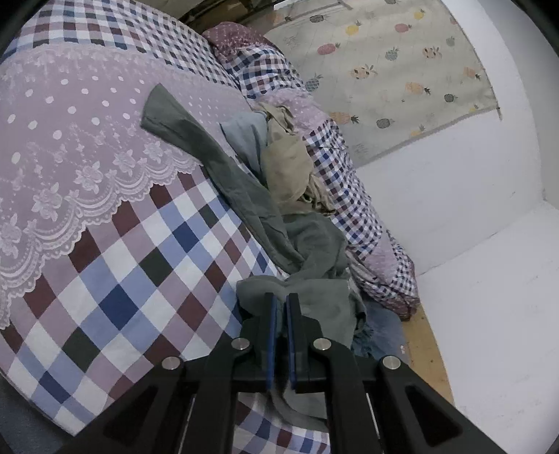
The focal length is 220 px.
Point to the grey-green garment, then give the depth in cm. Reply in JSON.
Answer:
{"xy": [246, 197], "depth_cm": 30.6}

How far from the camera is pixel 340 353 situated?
6.7 centimetres

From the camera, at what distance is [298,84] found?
0.897 m

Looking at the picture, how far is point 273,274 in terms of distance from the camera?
0.330m

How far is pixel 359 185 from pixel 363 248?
35.0 centimetres

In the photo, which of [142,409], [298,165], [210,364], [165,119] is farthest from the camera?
[298,165]

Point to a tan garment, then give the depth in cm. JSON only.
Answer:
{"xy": [290, 168], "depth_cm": 44.2}

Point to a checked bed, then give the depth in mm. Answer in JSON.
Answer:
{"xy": [112, 280], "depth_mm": 119}

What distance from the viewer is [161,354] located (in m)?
0.128

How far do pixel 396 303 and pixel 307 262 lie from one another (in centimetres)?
105.3

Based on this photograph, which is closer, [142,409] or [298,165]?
[142,409]

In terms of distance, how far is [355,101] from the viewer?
1.174m

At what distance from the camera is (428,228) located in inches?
56.00

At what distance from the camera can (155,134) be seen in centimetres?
20.5

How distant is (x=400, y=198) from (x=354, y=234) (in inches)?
25.72

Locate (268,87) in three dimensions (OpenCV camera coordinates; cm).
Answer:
(-4.2, -54.1, 74.8)

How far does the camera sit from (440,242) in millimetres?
1447

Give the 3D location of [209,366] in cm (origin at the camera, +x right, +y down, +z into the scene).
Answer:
(-2.3, 4.4, 5.9)

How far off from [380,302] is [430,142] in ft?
3.645

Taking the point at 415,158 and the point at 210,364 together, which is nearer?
the point at 210,364
